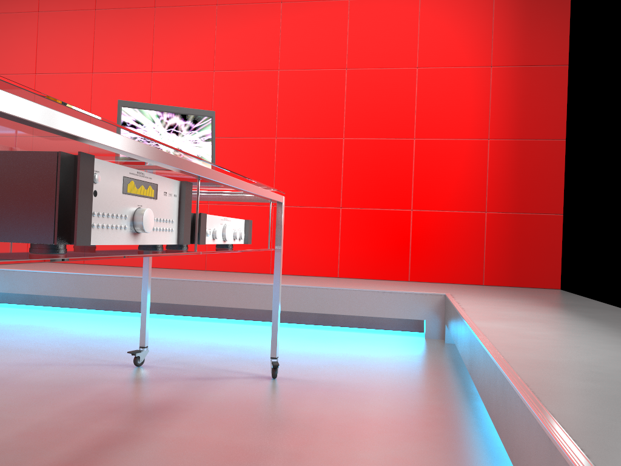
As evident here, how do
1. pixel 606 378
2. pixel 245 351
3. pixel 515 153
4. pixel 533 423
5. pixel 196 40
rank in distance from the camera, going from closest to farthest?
pixel 533 423
pixel 606 378
pixel 245 351
pixel 515 153
pixel 196 40

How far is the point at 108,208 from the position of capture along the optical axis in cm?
91

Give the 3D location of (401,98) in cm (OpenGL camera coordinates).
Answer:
(64, 95, -379)

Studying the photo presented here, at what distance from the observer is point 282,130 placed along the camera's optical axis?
3.94 metres

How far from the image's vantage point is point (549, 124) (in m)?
3.61

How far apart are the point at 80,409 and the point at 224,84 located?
295 cm

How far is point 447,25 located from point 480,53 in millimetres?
299

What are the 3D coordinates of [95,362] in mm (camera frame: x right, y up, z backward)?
(-846, -510, -2117)

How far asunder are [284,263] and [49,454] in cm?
272

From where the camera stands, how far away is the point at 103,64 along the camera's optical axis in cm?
420

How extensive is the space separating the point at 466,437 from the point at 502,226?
244cm

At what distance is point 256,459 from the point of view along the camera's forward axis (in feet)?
4.14

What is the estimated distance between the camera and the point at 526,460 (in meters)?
0.93

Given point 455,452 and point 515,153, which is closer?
point 455,452

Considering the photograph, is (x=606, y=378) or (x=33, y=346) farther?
(x=33, y=346)

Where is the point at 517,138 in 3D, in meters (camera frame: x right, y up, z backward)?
(1.40, 0.64, -3.65)

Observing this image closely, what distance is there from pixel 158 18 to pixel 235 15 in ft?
2.03

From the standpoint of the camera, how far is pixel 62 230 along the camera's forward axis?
827 mm

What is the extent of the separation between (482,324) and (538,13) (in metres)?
2.72

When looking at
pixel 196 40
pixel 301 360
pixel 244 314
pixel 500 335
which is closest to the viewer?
pixel 500 335

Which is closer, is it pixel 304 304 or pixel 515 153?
pixel 304 304

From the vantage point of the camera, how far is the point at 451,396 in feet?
6.05

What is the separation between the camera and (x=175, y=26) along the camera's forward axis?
410 cm
